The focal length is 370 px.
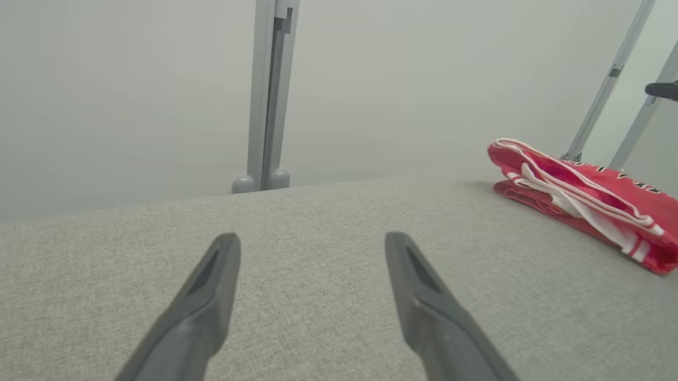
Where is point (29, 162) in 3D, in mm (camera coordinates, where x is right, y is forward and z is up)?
(-399, 452, 37)

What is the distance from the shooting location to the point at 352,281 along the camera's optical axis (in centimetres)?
22.7

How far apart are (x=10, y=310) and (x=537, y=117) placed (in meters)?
1.06

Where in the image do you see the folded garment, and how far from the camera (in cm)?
(589,197), 34.3 cm

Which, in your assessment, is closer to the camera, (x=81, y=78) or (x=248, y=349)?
(x=248, y=349)

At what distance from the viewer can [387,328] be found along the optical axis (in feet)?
0.65

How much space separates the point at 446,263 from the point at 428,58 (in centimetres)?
56.8

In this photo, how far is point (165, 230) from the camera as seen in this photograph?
0.26m

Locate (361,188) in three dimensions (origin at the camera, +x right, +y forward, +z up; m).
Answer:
(0.022, 0.371, 0.001)

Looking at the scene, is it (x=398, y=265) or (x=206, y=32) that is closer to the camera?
(x=398, y=265)

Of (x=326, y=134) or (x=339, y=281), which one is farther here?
(x=326, y=134)

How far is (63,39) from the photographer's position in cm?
41.7

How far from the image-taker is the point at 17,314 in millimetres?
169

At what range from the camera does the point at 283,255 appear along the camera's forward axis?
9.55 inches

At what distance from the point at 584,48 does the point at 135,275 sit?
1.08 m

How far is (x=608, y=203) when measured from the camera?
1.175 feet

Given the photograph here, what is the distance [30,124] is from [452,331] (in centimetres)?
55.5

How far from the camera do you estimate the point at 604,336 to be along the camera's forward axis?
22.4cm
